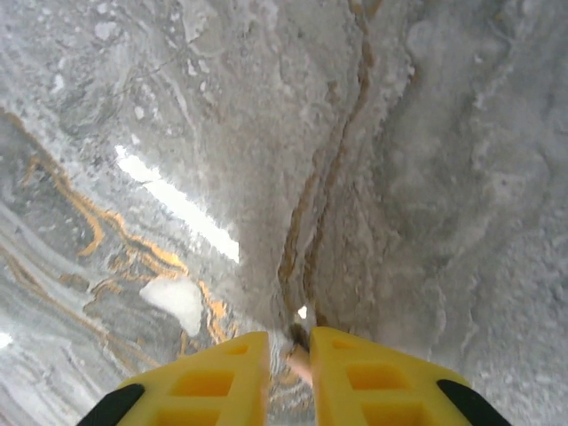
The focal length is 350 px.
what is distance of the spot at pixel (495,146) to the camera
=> Along the camera's viewing axis, the spot at pixel (495,146) is 7.1 centimeters out.
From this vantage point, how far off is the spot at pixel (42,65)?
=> The depth at the spot at pixel (42,65) is 8.1 centimeters.
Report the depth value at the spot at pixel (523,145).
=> The spot at pixel (523,145) has a depth from the camera of 7.0 centimeters.
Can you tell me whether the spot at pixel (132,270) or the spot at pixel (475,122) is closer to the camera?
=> Depth-wise, of the spot at pixel (132,270) and the spot at pixel (475,122), the nearer is the spot at pixel (475,122).
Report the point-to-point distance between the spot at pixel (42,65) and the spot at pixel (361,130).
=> The real-world distance between the spot at pixel (42,65) and the spot at pixel (361,130) is approximately 7.6 centimeters.
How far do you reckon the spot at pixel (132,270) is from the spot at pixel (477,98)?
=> The direct distance between the spot at pixel (132,270) and the spot at pixel (477,98) works out to 9.7 centimeters.
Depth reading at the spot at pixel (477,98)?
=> In camera coordinates, the spot at pixel (477,98) has a depth of 6.8 centimeters.
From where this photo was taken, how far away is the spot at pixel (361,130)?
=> The depth at the spot at pixel (361,130) is 7.4 centimeters.
